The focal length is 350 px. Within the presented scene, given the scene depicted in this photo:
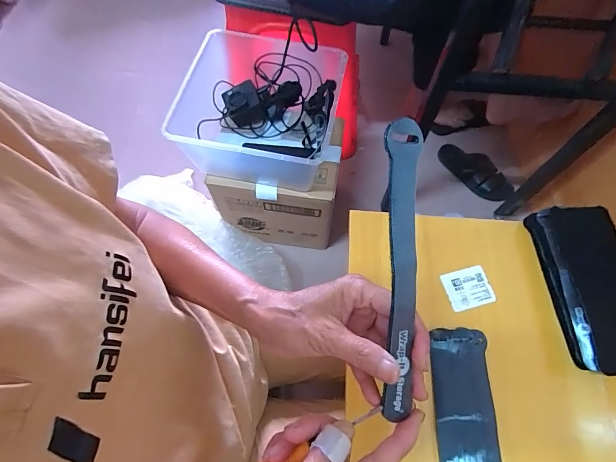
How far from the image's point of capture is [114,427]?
8.84 inches

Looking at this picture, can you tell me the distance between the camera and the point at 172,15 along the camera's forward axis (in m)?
1.617

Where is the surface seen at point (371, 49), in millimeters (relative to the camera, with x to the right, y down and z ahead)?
(260, -738, 1400)

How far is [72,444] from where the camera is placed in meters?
0.199

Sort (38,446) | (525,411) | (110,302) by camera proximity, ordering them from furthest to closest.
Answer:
1. (525,411)
2. (110,302)
3. (38,446)

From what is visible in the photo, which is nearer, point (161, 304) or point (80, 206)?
point (80, 206)

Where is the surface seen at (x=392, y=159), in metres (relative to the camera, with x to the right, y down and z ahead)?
(0.053, -0.045, 0.216)

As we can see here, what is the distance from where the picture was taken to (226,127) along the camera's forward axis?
824 mm

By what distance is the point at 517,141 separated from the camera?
1033 millimetres

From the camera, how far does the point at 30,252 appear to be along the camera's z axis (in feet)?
0.663

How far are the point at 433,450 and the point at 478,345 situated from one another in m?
0.127

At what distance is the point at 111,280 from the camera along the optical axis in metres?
0.241

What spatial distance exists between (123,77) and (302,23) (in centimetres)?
131.1

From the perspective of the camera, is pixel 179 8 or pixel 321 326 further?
pixel 179 8

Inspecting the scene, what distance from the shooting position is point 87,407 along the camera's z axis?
20.8 cm

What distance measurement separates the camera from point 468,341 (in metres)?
0.403

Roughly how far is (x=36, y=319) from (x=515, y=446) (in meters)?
0.475

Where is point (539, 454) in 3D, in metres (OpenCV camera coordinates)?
(0.262, 0.252, 0.383)

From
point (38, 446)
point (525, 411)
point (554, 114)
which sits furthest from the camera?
point (554, 114)

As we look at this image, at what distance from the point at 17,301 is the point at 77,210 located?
7.4 centimetres

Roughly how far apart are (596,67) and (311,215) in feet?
1.985

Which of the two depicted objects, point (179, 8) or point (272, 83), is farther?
point (179, 8)

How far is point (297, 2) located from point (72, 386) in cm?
84.4
